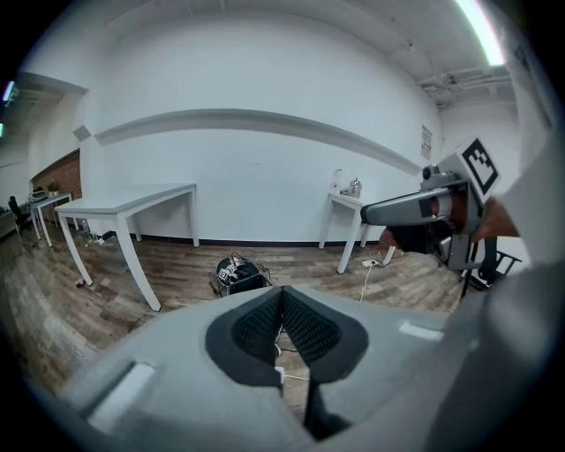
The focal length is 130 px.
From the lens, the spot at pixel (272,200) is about 1.48 m away.
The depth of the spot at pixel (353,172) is 1.52 m.
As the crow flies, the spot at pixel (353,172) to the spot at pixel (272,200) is 1.09 m.
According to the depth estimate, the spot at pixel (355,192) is 1.46 m from the camera.
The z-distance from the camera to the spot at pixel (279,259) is 1.47 m.
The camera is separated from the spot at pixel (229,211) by 1.44 m.
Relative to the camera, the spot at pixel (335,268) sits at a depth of 1.40 m.
